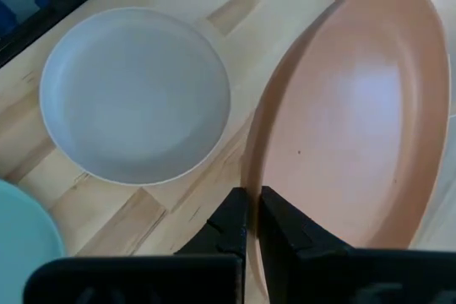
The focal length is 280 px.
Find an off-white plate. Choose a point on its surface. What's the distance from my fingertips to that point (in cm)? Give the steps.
Where the fingertips would meet: at (252, 199), depth ≈ 10.9 cm
Off-white plate: at (134, 87), depth ≈ 29.4 cm
Ahead = object depth − fingertip depth = 29.4 − 10.9 = 18.5 cm
Right of the fingertips ≈ -10.9 cm
Down from the fingertips ≈ -8.8 cm
Straight-line distance = √(ahead² + right² + down²) = √(18.5² + (-10.9)² + (-8.8)²) = 23.2 cm
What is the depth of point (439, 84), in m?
0.172
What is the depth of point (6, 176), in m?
0.261
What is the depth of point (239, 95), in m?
0.317
